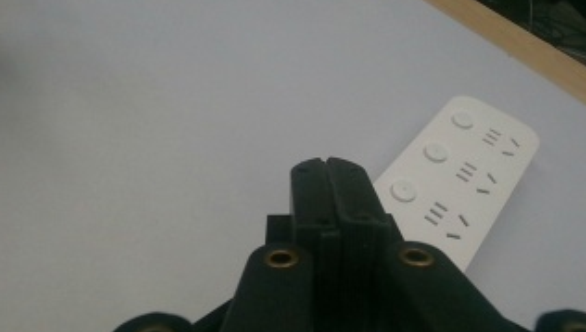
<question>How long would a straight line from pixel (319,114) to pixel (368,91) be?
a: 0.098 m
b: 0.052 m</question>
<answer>b: 0.052 m</answer>
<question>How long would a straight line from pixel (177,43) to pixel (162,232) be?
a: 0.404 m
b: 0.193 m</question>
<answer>b: 0.193 m</answer>
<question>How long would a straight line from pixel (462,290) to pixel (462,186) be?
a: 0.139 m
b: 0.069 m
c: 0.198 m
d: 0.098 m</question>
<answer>c: 0.198 m</answer>
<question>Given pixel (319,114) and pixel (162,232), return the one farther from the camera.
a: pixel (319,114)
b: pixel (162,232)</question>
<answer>a: pixel (319,114)</answer>
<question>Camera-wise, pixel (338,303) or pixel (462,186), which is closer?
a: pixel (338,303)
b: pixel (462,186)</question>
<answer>a: pixel (338,303)</answer>
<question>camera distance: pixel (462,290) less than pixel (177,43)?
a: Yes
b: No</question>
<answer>a: Yes</answer>
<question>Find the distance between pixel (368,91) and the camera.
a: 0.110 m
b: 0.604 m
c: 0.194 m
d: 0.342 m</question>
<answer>d: 0.342 m</answer>
